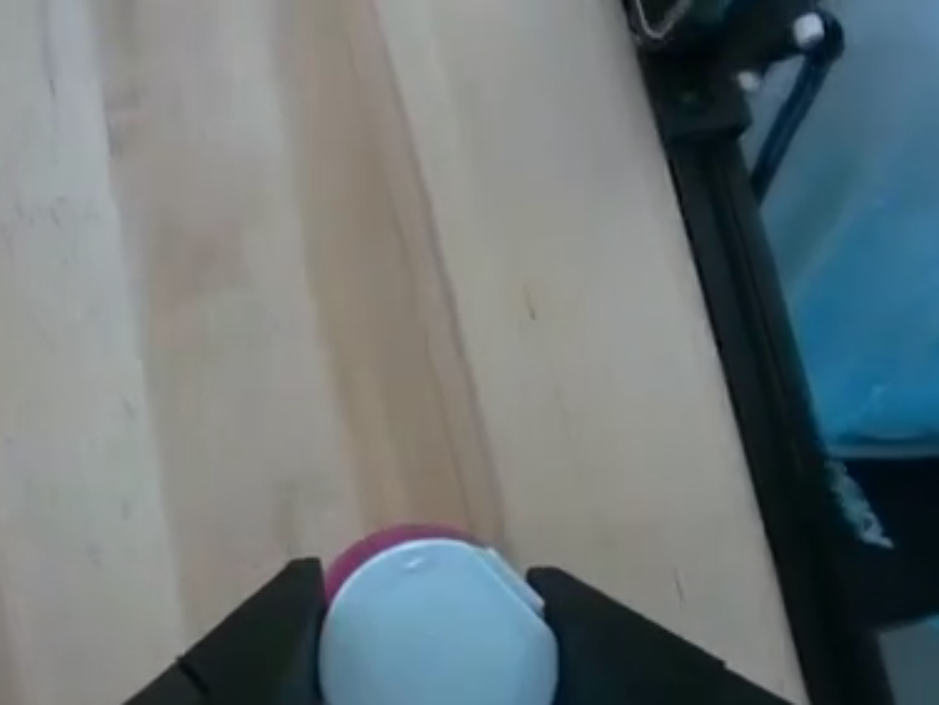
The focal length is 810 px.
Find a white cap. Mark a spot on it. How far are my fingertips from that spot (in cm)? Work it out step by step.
Where the fingertips would meet: pixel (426, 599), depth: about 11.0 cm
White cap: pixel (435, 651), depth: about 8.9 cm
Ahead = object depth - fingertip depth = 8.9 - 11.0 = -2.1 cm
Right of the fingertips: about -0.1 cm
Down from the fingertips: about 0.2 cm
Total distance = sqrt(ahead^2 + right^2 + down^2) = sqrt((-2.1)^2 + (-0.1)^2 + 0.2^2) = 2.1 cm
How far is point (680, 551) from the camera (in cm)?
19.5
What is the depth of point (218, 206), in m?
0.20
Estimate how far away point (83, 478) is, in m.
0.19
